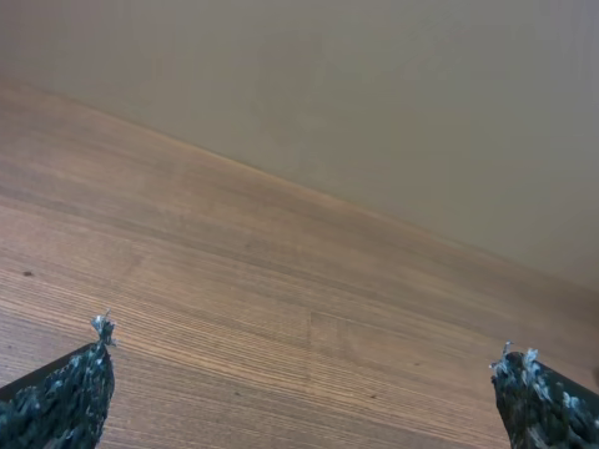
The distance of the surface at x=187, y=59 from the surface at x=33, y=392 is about 21.8 in.
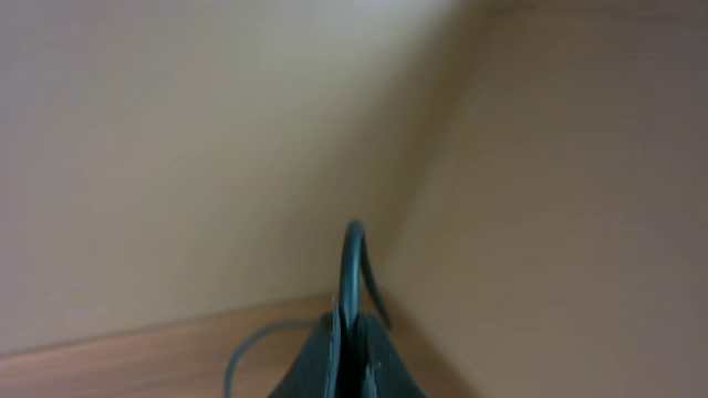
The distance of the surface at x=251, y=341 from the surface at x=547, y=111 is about 24.9 in.
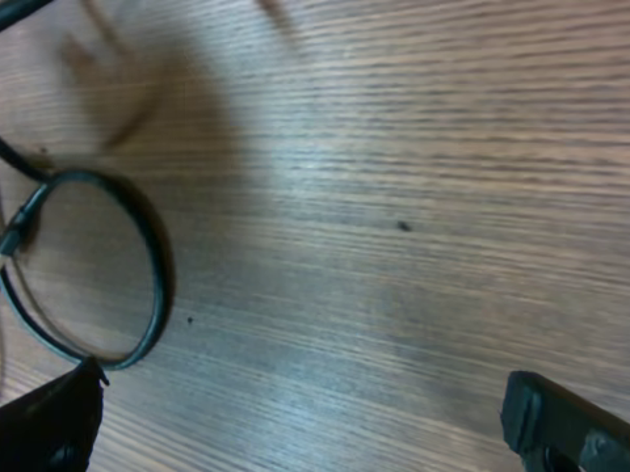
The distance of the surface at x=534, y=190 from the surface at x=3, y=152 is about 9.9 in.
